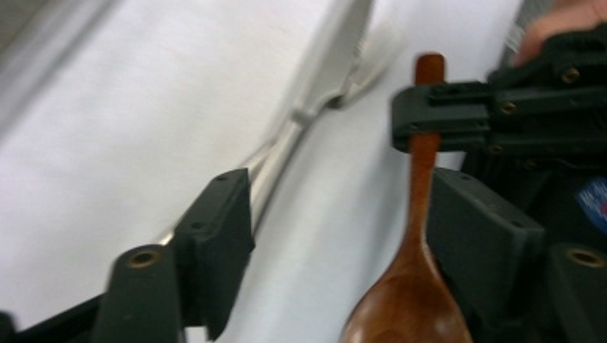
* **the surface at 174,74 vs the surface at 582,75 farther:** The surface at 174,74
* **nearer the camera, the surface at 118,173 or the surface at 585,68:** The surface at 585,68
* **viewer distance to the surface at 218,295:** 0.073 m
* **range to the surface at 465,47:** 0.247 m
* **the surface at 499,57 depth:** 0.254 m
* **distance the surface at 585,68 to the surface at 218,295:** 0.142 m
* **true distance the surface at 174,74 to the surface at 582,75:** 0.191 m
